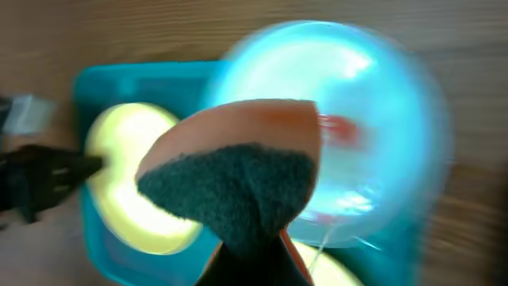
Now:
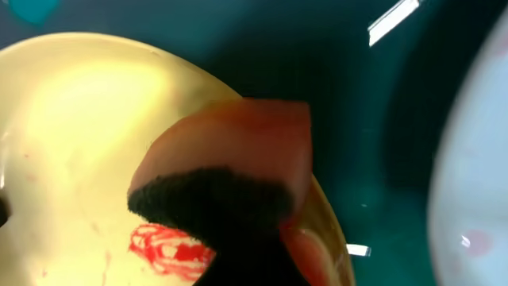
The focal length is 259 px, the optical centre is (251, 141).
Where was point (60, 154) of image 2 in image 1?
[129, 139]
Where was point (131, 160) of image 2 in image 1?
[151, 141]
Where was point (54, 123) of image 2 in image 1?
[129, 127]
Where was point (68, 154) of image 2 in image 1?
[132, 139]
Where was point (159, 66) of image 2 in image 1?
[161, 110]
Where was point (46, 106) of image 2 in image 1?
[127, 122]
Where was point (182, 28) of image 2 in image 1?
[169, 99]
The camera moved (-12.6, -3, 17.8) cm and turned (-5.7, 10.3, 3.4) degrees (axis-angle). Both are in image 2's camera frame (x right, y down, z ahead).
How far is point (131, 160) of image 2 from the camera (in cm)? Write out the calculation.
Match in image 1: (151, 141)
Lens distortion: small
Corrected for the turn = (151, 141) rotated by (5.7, -10.3, -3.4) degrees = (92, 122)
Shift in x = 92 − 131 = -39 px
Pixels from centre = 92 − 251 = -159 px
Depth = (focal length × move right − pixels from centre × move ahead) / shift = (259 × (-12.6) − (-159) × 17.8) / (-39) = (-3263.4 − (-2830.2)) / (-39) = -433.2 / (-39) = 11.1 cm
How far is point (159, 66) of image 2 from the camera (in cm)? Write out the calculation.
Match in image 1: (161, 110)
Lens distortion: small
Corrected for the turn = (161, 110) rotated by (5.7, -10.3, -3.4) degrees = (100, 87)
Shift in x = 100 − 159 = -59 px
Pixels from centre = 100 − 251 = -151 px
Depth = (focal length × move right − pixels from centre × move ahead) / shift = (259 × (-12.6) − (-151) × 17.8) / (-59) = (-3263.4 − (-2687.8)) / (-59) = -575.6 / (-59) = 9.8 cm
